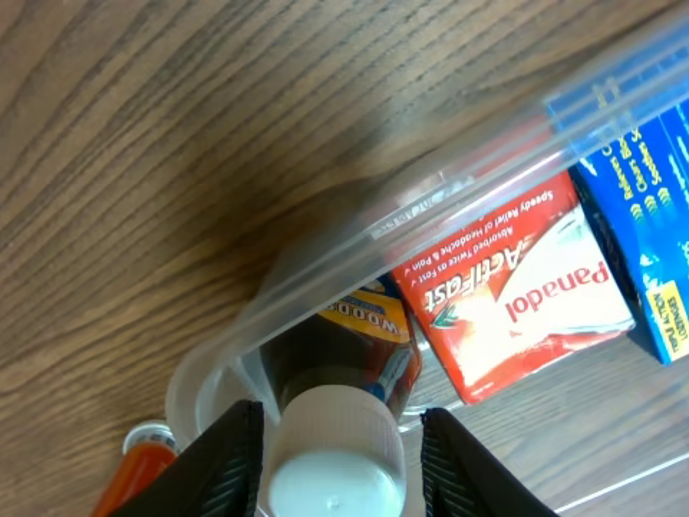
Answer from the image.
How far apart, point to point, are the point at (483, 237) and the point at (445, 76) (cm)? Leave out the unit. 6.5
Tell me the distance from the viewpoint to the point at (642, 378). In cm, please. Leave out the unit. 22.6
I'd like to know the distance between the point at (642, 378) and the point at (48, 210). In cm, please. Leave out the unit. 28.2
Along the viewing direction, how far away is the point at (48, 210) (cm)? Leave out the unit. 19.3
Report the point-to-point distance between the point at (455, 354) and the point at (586, 84). In cm, please. Leave out the unit. 11.2
Depth estimate for the point at (483, 237), please. In cm, please. Leave out the unit. 16.4
what is distance of the point at (428, 223) to the camera
In cm, please. Leave out the unit. 17.3
So how far away from us is the point at (586, 84) in this picture (cm)? Leave out the unit. 17.4
